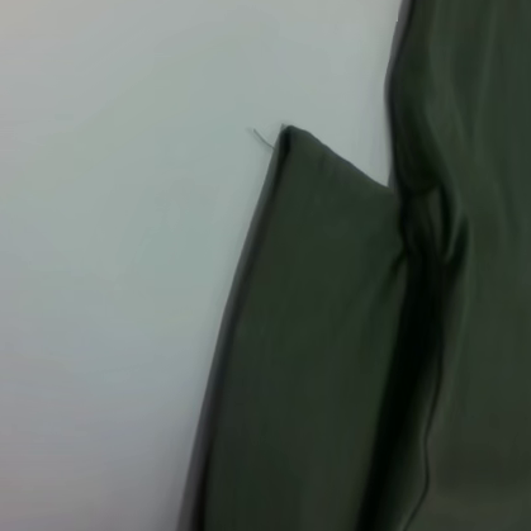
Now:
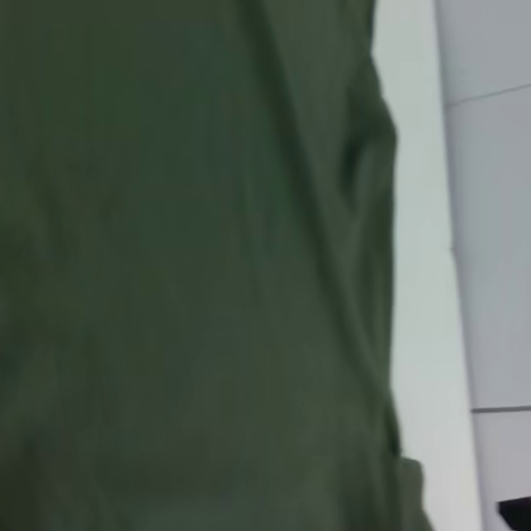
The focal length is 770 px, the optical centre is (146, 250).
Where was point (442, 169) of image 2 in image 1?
out of view
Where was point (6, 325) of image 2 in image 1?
[484, 277]
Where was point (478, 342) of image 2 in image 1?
out of view
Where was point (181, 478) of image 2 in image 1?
out of view
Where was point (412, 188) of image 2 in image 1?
out of view
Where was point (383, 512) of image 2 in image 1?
out of view
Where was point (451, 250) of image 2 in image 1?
out of view
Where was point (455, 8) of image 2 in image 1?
out of view
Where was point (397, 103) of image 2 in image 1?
out of view
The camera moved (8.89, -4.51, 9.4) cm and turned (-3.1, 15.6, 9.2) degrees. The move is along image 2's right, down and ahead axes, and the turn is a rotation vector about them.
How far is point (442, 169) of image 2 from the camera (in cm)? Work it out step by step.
Same point in image 1: out of view, so can't triangulate
Estimated depth ≈ 93.8 cm
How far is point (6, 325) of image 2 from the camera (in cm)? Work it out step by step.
Same point in image 1: (484, 277)
Lens distortion: small
Without the rotation = (484, 277) rotated by (3.1, -15.6, -9.2) degrees = (253, 200)
Disparity in x = 253 − 6 = 247 px
Pixels from centre = 253 − 146 = 107 px
Depth = (focal length × move right − pixels from centre × move ahead) ÷ disparity = (770 × 8.89 − 107 × 9.4) ÷ 247 = (6845.3 − 1005.8) ÷ 247 = 5839.5 ÷ 247 = 23.6 cm
